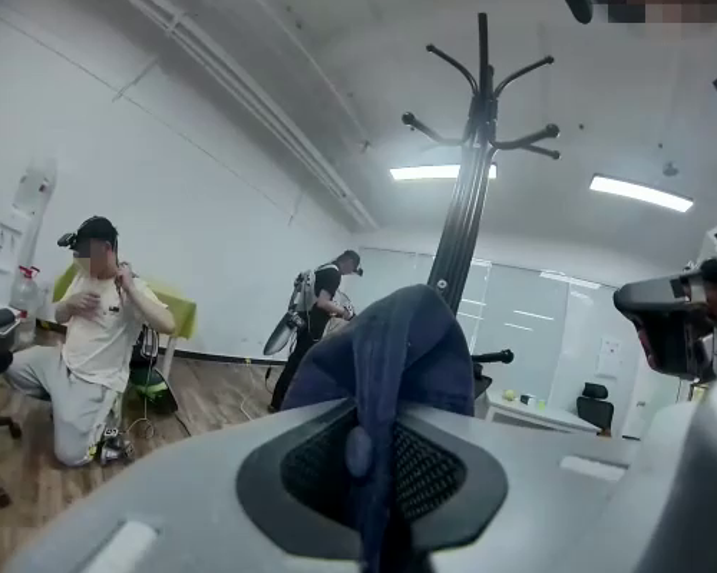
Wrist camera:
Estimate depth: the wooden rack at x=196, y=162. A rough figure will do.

This image doesn't seem to have a wooden rack in it.

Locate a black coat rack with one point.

x=478, y=146

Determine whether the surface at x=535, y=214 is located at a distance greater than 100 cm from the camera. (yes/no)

yes

